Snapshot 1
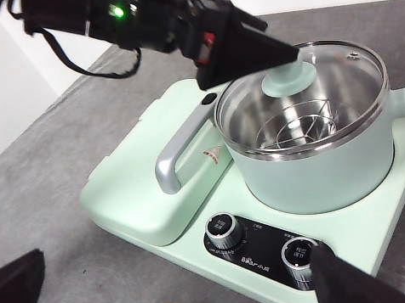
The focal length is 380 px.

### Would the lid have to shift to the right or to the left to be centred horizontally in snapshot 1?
left

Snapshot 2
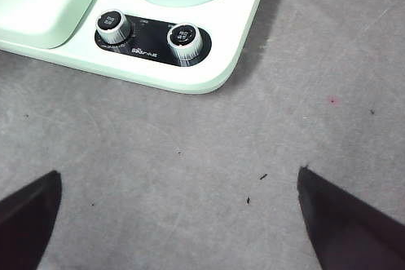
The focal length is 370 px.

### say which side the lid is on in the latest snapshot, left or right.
left

